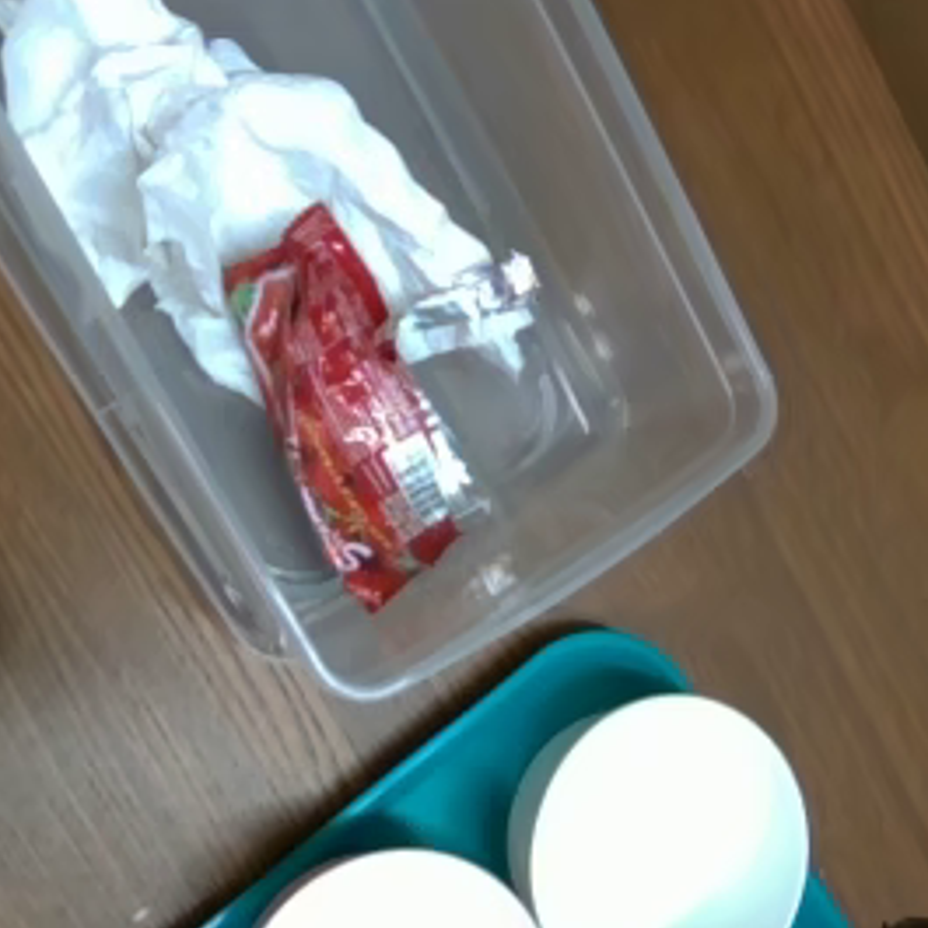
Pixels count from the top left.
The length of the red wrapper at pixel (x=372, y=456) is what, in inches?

4.9 inches.

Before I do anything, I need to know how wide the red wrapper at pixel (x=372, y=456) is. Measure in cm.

Probably around 5.3 centimeters.

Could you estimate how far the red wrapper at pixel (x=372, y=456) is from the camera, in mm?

Maybe 410 millimeters.

